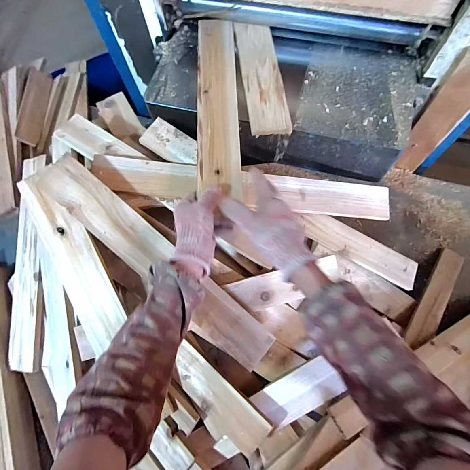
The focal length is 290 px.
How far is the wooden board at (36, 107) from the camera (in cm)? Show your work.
Endpoints: (41, 71), (25, 144)
Actual size ≈ 22.4 cm
Apparent size = √((41 − 25)² + (144 − 71)²) = 75 px
Distance from the camera = focal length × actual size / apparent size = 290 × 22.4 / 75 = 86.6 cm
